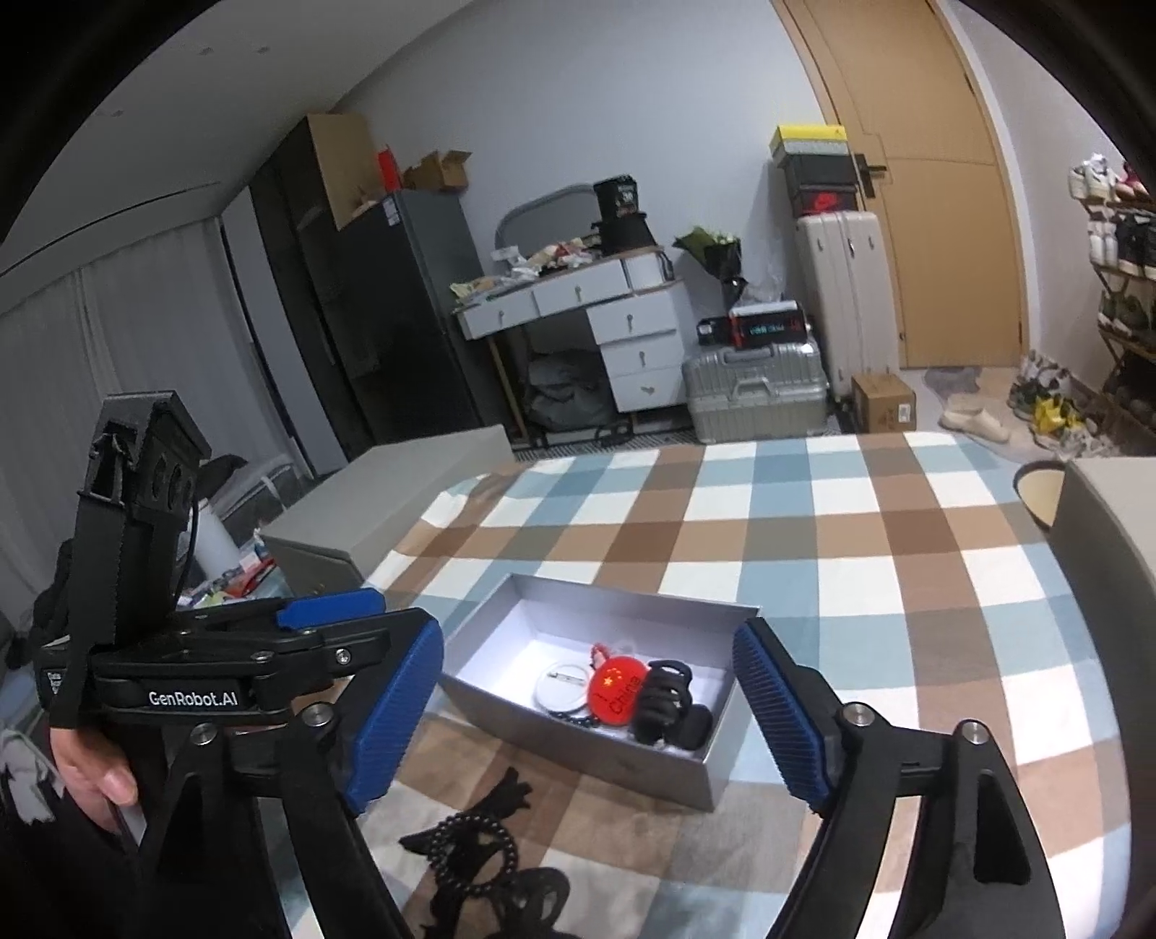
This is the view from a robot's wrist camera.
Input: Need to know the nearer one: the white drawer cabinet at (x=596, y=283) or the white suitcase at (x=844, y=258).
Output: The white suitcase
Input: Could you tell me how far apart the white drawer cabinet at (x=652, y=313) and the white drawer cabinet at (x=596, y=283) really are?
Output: 24.0cm
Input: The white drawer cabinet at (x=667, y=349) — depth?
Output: 162.9cm
